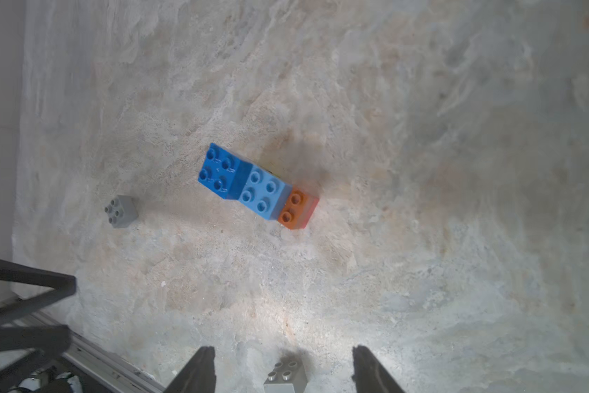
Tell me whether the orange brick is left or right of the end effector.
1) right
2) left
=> 1
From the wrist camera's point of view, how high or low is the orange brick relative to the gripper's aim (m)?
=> Up by 0.010 m.
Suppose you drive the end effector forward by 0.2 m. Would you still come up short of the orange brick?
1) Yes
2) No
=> 2
